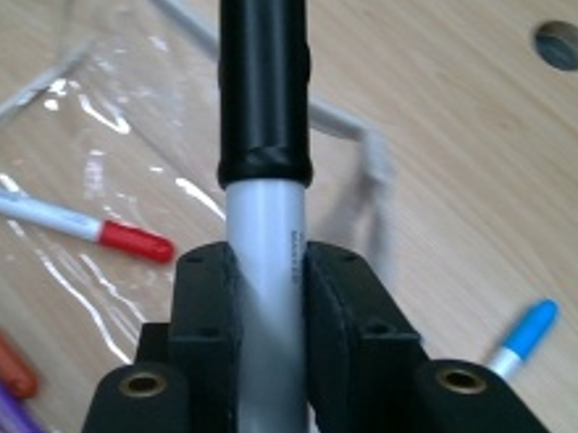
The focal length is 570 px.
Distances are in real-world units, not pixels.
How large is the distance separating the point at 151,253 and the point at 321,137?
0.148 m

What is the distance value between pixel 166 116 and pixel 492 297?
24.7 centimetres

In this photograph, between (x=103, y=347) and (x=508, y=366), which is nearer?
(x=103, y=347)

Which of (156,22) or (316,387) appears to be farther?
(156,22)

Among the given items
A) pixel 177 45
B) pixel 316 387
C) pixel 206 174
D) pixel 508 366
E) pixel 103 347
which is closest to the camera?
pixel 316 387

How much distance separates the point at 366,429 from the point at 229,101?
67 millimetres

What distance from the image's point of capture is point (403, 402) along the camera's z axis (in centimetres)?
7.7

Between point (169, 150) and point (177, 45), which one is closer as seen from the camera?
point (169, 150)

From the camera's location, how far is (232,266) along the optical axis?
0.103 meters

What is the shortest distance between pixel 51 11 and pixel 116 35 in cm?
5.4

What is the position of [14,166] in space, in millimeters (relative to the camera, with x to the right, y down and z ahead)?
(-180, -33, 358)

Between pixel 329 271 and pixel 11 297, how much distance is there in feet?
0.950

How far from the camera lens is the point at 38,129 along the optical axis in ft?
1.220

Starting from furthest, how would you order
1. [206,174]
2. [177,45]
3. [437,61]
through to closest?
[437,61] > [177,45] > [206,174]

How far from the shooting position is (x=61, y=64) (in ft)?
1.296

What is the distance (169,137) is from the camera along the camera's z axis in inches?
15.26

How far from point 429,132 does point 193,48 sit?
18.1 cm

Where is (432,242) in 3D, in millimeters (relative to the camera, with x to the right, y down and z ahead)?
(93, 18, 391)

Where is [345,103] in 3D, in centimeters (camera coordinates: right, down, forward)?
(3.9, -8.1, 42.4)

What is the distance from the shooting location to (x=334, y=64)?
0.437 meters

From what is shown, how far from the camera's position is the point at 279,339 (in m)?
0.100

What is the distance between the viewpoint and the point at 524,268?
0.395 metres

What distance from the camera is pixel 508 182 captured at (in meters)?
0.421
